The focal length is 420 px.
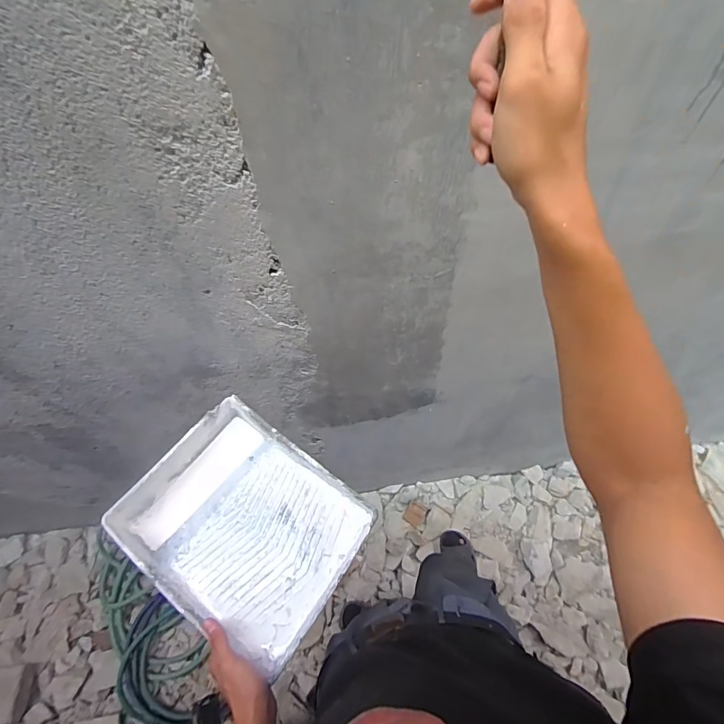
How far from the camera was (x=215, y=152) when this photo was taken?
436mm

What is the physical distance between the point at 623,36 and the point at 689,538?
434 mm

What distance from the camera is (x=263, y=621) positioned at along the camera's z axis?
0.63 m

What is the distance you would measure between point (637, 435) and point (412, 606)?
45.1 cm

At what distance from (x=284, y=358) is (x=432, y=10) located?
1.834ft

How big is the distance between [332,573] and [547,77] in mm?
649

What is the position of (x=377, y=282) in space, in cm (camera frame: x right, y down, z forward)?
(2.4, -11.9, 62.8)

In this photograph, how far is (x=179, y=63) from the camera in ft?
1.20

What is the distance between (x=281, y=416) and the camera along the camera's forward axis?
38.39 inches

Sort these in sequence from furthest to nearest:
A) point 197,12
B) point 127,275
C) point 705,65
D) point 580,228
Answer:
point 127,275, point 705,65, point 197,12, point 580,228

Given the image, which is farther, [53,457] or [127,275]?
[53,457]

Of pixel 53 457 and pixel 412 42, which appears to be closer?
pixel 412 42

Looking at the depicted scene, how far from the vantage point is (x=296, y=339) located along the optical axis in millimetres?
735

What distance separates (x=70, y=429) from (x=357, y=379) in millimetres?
659

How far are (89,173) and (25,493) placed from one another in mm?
1213

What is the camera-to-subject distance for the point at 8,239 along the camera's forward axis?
1.629 ft

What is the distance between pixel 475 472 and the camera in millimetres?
1567

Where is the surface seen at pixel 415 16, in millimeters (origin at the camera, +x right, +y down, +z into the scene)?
(45, -294, 357)

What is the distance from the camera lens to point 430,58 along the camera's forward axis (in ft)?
1.27

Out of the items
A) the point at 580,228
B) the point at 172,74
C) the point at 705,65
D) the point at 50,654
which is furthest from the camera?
the point at 50,654

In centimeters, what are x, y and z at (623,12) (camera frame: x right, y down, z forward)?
(23.1, -30.8, 37.0)

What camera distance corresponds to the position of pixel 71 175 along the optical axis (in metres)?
0.44
